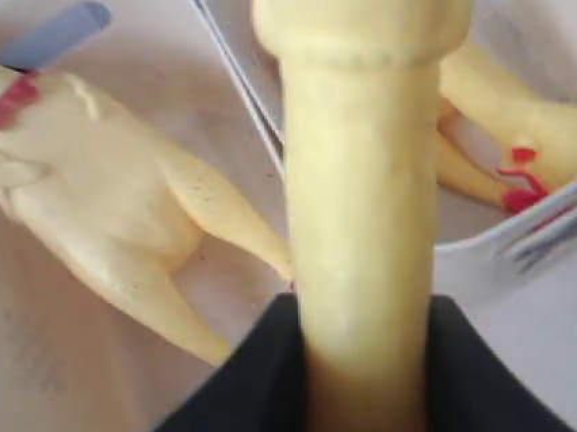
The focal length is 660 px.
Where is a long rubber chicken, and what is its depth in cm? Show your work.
Location: (114, 198)
Opposite edges: (42, 241), (134, 118)
Apparent size = √((134 − 42)² + (241 − 118)²) = 154 px
True size ≈ 7.9 cm
Distance = focal length × true size ÷ apparent size = 660 × 7.9 ÷ 154 = 33.9 cm
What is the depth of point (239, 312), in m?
0.396
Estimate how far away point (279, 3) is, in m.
0.081
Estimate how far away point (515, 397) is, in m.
0.083
